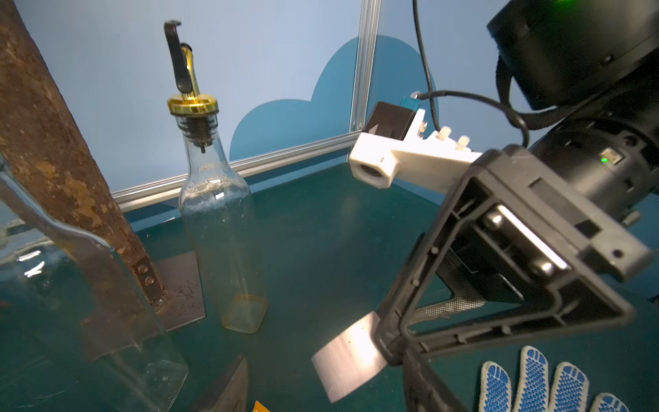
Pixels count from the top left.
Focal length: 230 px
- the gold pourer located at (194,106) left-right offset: left: 9.5 cm
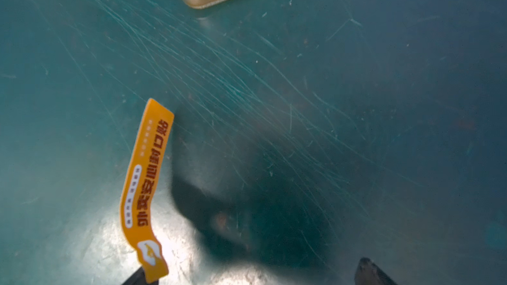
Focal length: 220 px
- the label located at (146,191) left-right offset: left: 5.1 cm
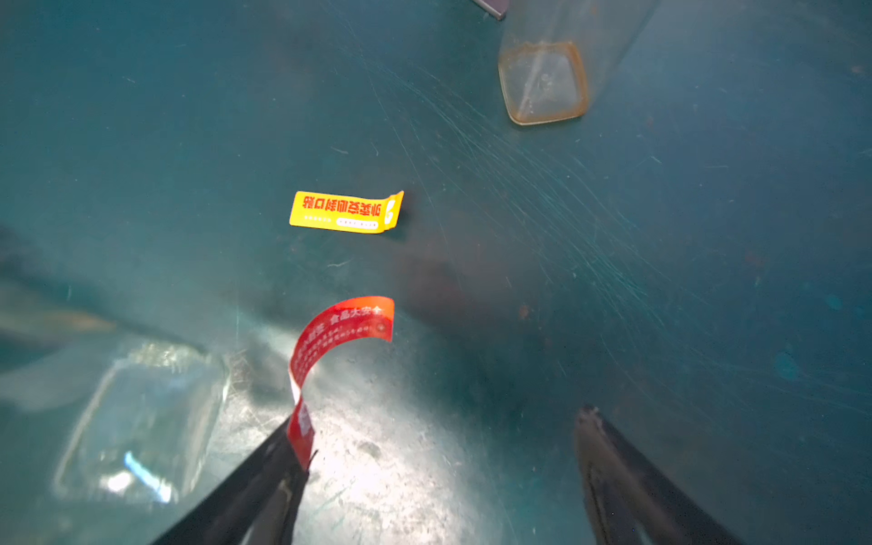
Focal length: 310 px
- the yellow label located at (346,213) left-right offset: left: 5.8 cm
